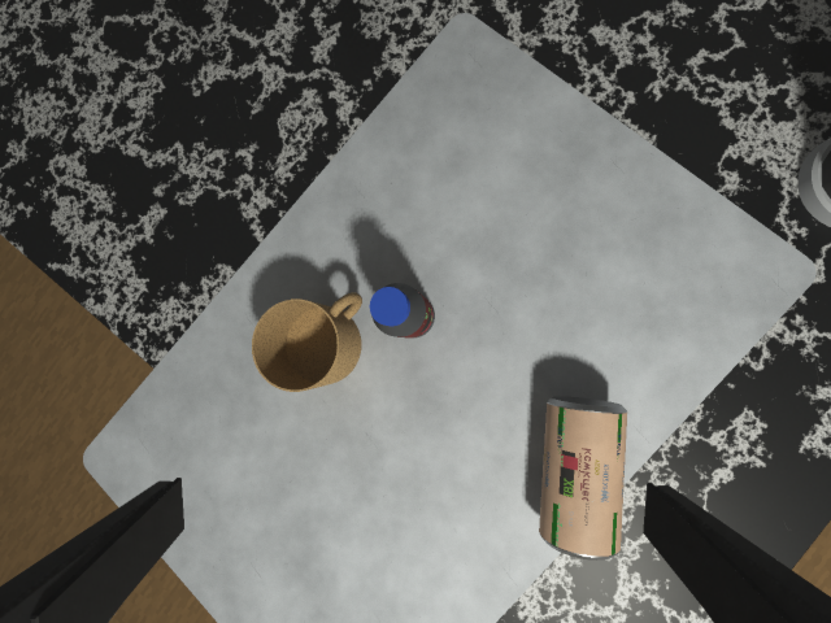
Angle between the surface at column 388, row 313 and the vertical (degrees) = 90
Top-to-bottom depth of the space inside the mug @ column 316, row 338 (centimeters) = 7
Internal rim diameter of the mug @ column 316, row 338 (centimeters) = 8
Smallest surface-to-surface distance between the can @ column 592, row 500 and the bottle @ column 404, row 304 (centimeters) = 13
